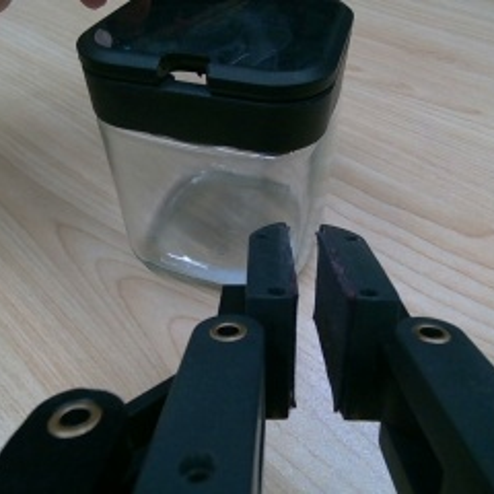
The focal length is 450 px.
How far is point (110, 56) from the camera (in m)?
0.115
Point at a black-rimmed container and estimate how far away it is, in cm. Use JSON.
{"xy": [213, 73], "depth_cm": 11.2}
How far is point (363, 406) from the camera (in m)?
0.079
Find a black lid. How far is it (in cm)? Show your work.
Location: (264, 46)
Opposite edges: (85, 76), (340, 76)
Span in the image = 340 − 85 = 255 px
True span ≈ 6.9 cm
Distance from the camera = focal length × true span / span in the image = 450 × 6.9 / 255 = 12.2 cm
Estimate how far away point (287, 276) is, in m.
0.084
